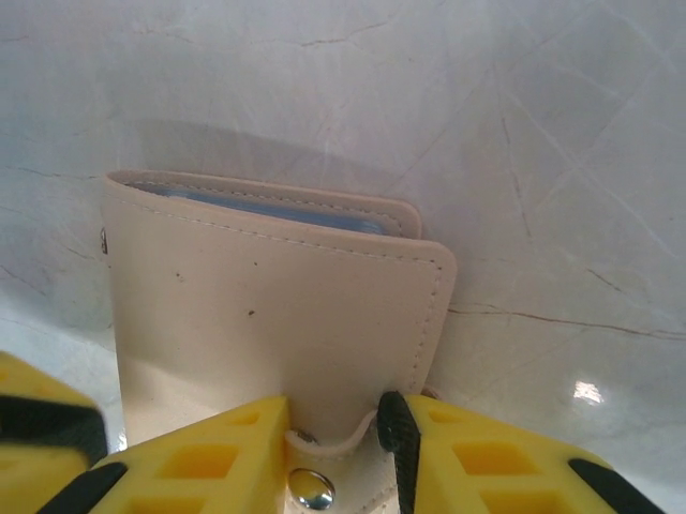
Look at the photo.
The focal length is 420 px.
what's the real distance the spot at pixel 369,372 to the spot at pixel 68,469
5.9 cm

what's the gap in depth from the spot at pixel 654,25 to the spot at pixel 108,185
2.8 cm

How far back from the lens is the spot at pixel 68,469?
7.7 cm

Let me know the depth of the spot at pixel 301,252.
8.0 cm

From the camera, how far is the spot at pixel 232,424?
7.5 cm

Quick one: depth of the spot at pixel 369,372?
8.6 cm

